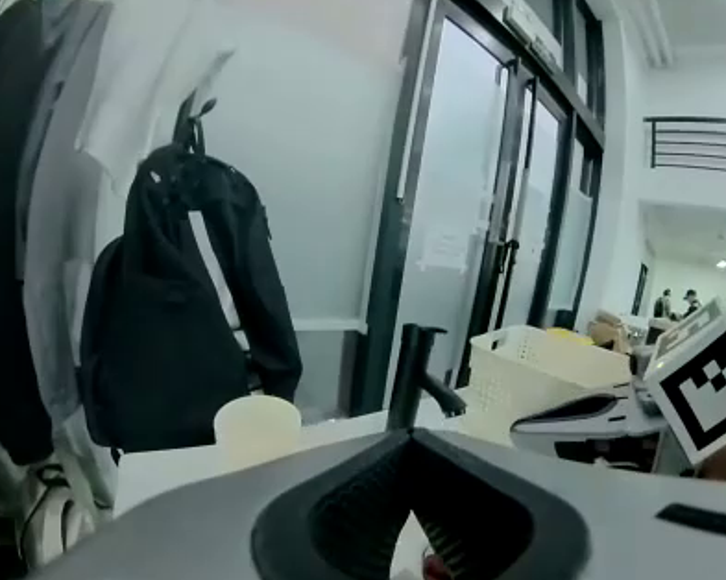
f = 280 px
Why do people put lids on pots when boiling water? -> A lid traps heat, so the water boils faster.
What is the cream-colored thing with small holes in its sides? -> It is a plastic basket.
Looking at this photo, would you say the spot at pixel (538, 300) is nearer to the camera than the point at (189, 309)? Return JSON. -> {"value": false}
What's the z-distance of the spot at pixel (460, 266) from the camera, in meters? Return JSON. -> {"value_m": 1.49}
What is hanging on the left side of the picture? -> Clothes
is the camera less than 0.56m away from the spot at pixel (294, 444)
Return JSON. -> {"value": true}
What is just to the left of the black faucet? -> A cream-colored cup
